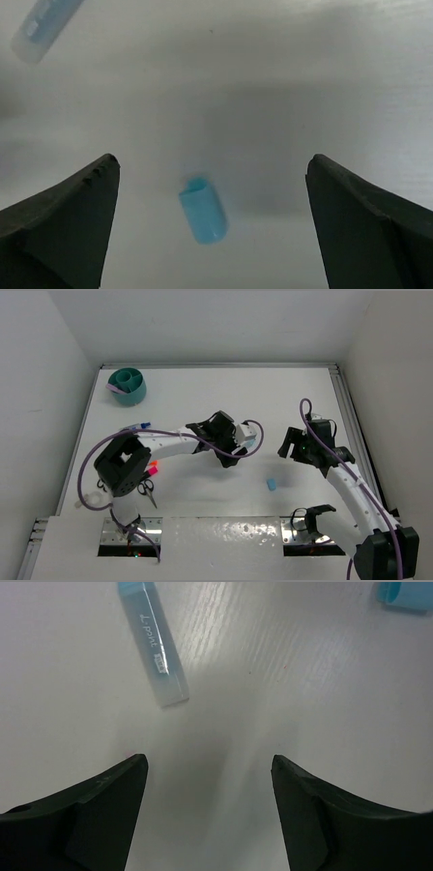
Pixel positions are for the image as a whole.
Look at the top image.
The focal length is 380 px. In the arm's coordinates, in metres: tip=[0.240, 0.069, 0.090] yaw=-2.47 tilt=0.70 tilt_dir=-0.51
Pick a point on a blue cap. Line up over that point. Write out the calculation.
Blue cap: pixel (202, 211)
Spot straight below the gripper: (262, 106)
Gap right in the image ≈ -0.037 m
Gap up in the image ≈ -0.073 m
Image right, in the arm's axes = (cos(yaw), sin(yaw)) = (cos(-2.47), sin(-2.47)) = (-0.783, -0.622)
Image up, in the arm's axes = (-sin(yaw), cos(yaw)) = (0.622, -0.783)
Move = gap right × image right + gap up × image up = -0.037 × (-0.783, -0.622) + (-0.073) × (0.622, -0.783) = (-0.016, 0.080) m
New position = tip + move = (0.240, 0.069) + (-0.016, 0.080) = (0.224, 0.149) m
Length of the move = √((-0.016)² + 0.080²) = 0.082 m
Lined up to begin with (within 0.02 m)? 0.082 ≥ 0.02, so no
